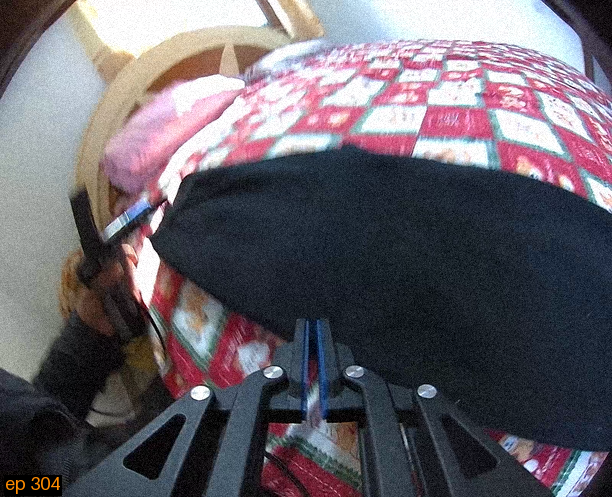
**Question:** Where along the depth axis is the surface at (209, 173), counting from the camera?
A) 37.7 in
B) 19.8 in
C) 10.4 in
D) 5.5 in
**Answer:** C

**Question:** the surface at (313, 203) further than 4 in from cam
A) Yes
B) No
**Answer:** A

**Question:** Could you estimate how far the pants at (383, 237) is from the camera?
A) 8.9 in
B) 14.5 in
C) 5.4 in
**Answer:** C

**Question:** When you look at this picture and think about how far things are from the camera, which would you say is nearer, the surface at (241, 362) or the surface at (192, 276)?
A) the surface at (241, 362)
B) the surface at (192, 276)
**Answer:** A

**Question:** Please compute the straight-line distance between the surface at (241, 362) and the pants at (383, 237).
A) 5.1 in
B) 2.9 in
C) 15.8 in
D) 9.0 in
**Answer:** A

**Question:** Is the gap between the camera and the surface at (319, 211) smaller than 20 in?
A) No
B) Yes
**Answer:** B

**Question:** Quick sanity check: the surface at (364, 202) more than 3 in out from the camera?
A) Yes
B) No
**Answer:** A

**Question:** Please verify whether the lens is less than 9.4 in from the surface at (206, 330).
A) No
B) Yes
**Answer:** B

